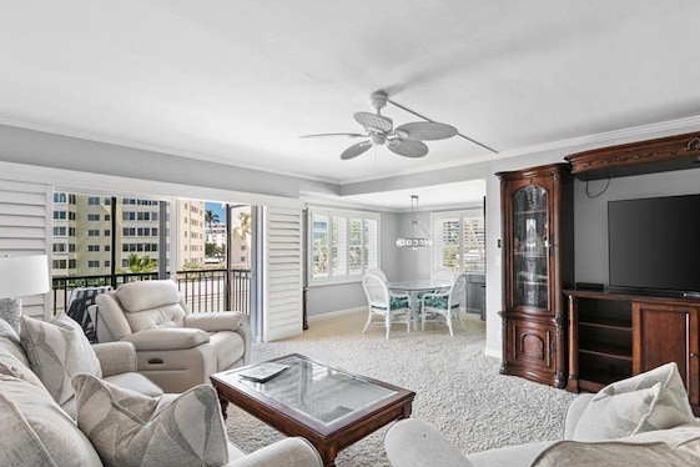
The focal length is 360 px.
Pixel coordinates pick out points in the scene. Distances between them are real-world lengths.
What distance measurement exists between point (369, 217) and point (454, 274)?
6.62ft

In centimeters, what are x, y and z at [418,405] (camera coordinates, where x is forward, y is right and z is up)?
(287, 56, -138)

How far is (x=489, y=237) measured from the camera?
4099mm

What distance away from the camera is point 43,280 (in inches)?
91.9

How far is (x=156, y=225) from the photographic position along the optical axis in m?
4.39

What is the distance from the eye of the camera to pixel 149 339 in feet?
9.23

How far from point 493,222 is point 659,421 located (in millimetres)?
3293

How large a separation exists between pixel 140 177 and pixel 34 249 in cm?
109

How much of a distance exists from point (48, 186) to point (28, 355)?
2198 millimetres

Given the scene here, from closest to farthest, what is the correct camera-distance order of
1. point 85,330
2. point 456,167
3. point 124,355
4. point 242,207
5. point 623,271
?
1. point 124,355
2. point 623,271
3. point 85,330
4. point 456,167
5. point 242,207

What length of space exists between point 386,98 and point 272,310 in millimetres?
3392

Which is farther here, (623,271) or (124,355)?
(623,271)

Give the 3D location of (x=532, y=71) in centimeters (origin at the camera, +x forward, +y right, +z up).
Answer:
(220, 113, 100)

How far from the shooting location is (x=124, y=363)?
2489mm

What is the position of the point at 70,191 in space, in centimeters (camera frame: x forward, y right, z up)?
(360, -263, 39)

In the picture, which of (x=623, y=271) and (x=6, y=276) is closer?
(x=6, y=276)

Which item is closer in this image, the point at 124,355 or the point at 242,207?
the point at 124,355

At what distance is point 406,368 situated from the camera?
12.3 ft

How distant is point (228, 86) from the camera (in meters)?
2.51

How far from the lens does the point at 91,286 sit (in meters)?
4.20

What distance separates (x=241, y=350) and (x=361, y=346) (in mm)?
1728

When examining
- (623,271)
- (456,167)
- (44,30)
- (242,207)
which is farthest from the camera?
(242,207)

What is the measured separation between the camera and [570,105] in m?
2.70
